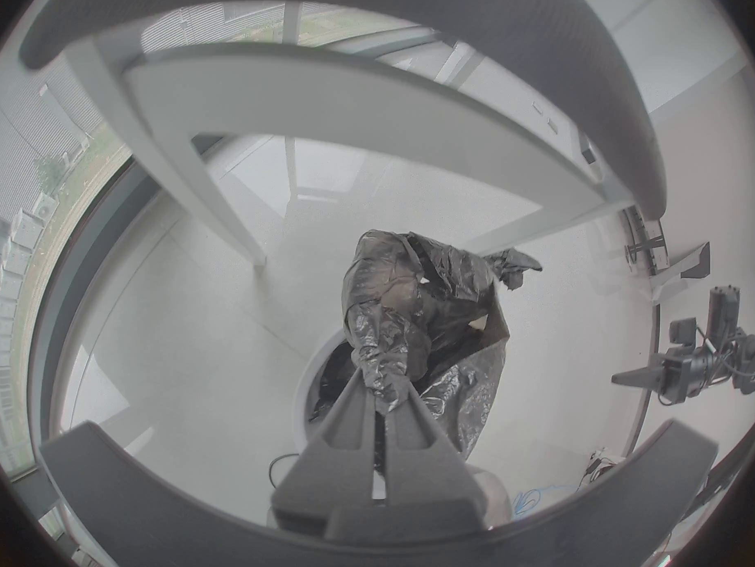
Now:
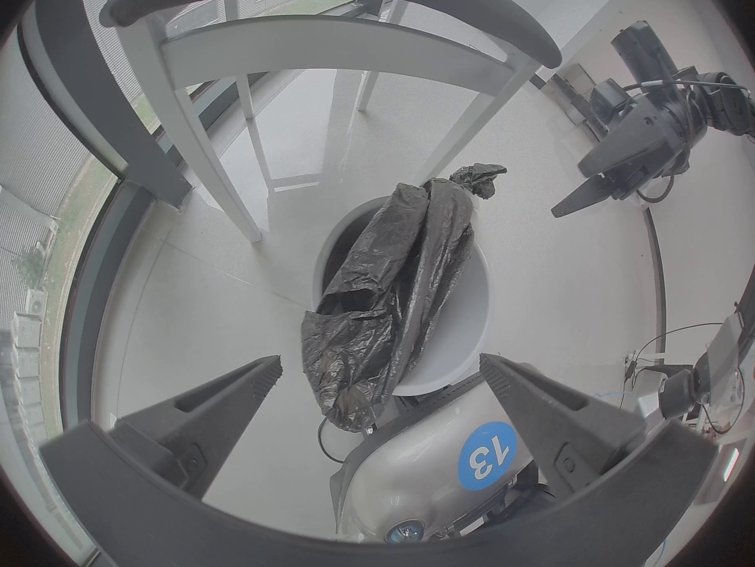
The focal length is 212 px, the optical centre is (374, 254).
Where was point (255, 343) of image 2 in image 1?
[233, 368]
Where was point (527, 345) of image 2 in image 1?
[503, 430]
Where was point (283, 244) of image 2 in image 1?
[287, 276]
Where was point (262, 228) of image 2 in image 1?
[268, 253]
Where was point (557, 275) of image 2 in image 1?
[555, 364]
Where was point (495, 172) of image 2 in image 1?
[529, 267]
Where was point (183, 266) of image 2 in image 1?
[179, 267]
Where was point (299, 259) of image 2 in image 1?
[299, 297]
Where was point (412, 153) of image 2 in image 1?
[448, 207]
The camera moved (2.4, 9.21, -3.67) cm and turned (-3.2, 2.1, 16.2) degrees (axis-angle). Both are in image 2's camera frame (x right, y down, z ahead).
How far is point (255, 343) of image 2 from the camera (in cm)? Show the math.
In image 1: (233, 368)
Lens distortion: too large to triangulate
Depth: about 37.4 cm
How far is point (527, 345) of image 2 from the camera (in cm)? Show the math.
In image 1: (503, 430)
Lens distortion: too large to triangulate
Depth: about 53.8 cm
